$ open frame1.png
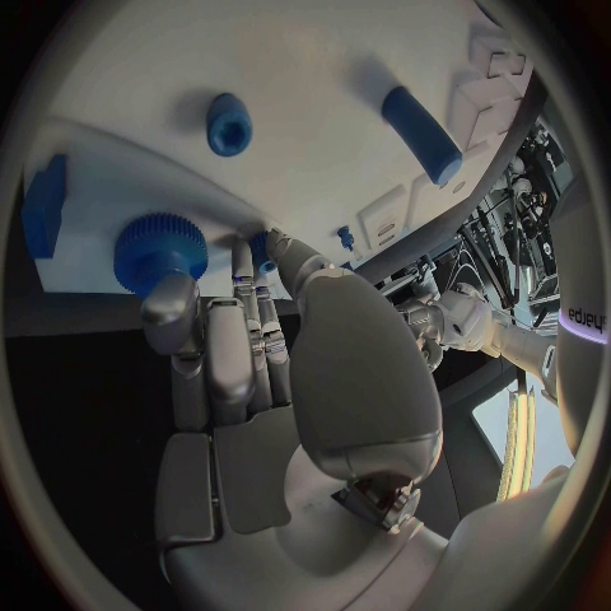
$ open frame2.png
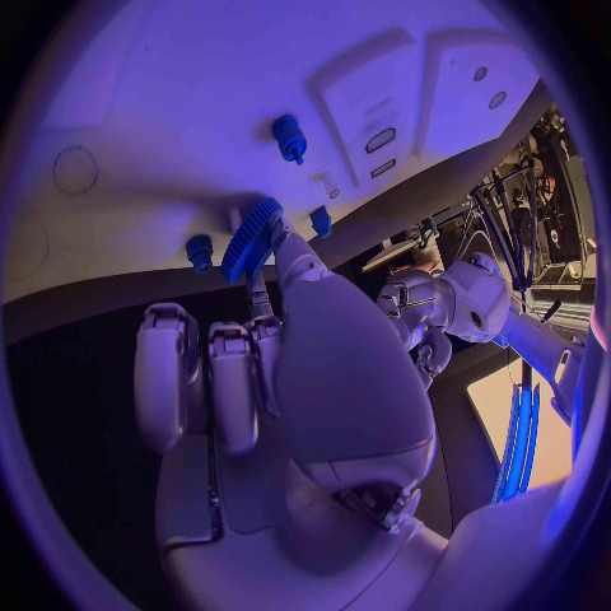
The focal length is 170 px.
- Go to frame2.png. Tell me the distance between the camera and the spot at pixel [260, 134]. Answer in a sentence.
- The distance between the lens and the spot at pixel [260, 134] is 7.0 cm.
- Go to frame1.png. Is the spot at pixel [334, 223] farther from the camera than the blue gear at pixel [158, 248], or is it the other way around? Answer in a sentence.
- Of the pair the spot at pixel [334, 223] and the blue gear at pixel [158, 248], the one farther out is the spot at pixel [334, 223].
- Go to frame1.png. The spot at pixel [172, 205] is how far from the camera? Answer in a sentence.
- The spot at pixel [172, 205] sits 6.9 cm from the camera.
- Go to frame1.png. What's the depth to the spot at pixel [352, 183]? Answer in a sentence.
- The spot at pixel [352, 183] has a depth from the camera of 11.3 cm.
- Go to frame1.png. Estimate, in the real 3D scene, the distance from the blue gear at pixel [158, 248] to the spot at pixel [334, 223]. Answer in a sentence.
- The distance separating the blue gear at pixel [158, 248] and the spot at pixel [334, 223] is roughly 14.3 cm.
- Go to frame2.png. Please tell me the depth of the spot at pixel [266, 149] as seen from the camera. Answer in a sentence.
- The depth at the spot at pixel [266, 149] is 8.1 cm.
